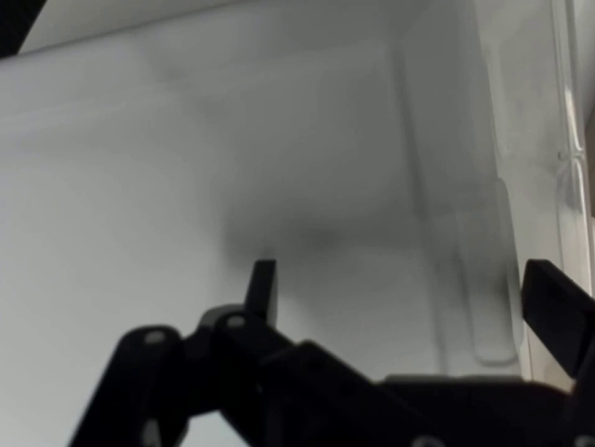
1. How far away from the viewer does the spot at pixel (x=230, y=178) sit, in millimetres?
160 millimetres
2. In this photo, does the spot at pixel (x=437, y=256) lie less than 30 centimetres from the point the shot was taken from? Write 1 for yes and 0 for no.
1
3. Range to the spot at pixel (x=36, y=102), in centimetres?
16.7 centimetres
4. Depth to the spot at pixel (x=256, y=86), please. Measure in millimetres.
152 millimetres
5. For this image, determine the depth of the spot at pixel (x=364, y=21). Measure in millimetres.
143 millimetres
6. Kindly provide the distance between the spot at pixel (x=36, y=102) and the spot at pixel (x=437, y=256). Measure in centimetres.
15.2 centimetres
